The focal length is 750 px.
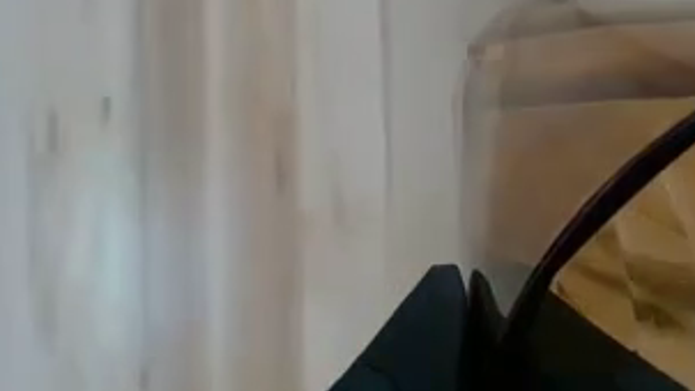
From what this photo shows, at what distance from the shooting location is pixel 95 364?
372 mm

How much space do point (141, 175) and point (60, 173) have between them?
39 millimetres

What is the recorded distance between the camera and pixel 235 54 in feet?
1.240

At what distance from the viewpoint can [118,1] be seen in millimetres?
379

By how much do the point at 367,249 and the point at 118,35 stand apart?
0.538 feet

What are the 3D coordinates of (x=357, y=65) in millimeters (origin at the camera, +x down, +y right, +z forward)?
(-66, 6, 378)

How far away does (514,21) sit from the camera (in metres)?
0.379

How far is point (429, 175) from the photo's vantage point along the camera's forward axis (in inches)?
14.81

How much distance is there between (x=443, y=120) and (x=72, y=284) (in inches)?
7.84

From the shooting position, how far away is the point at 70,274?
14.71 inches

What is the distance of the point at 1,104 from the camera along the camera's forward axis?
377mm

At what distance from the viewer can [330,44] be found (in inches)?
14.89

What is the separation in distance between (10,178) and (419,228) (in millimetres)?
203

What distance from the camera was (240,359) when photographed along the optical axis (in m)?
0.372

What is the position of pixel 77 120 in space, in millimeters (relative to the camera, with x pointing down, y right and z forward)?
(-37, -133, 376)

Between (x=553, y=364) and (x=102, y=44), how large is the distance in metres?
0.349

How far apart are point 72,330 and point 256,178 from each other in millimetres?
115

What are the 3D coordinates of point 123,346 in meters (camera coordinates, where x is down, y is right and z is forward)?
(0.073, -0.108, 0.372)
